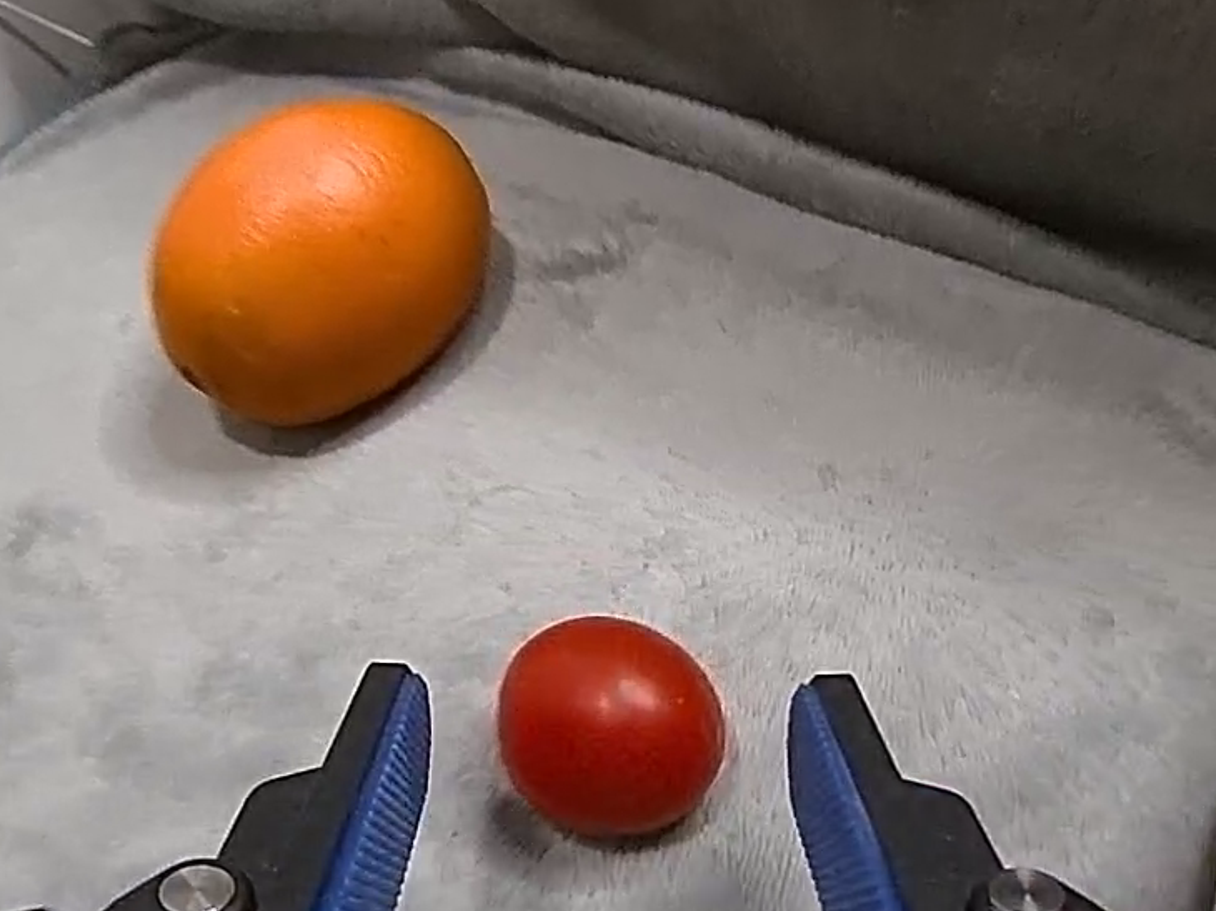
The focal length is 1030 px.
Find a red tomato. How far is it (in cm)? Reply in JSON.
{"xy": [605, 711], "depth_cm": 13.3}
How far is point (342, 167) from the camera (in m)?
0.188
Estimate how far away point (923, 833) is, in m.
0.085
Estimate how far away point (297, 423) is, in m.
0.206
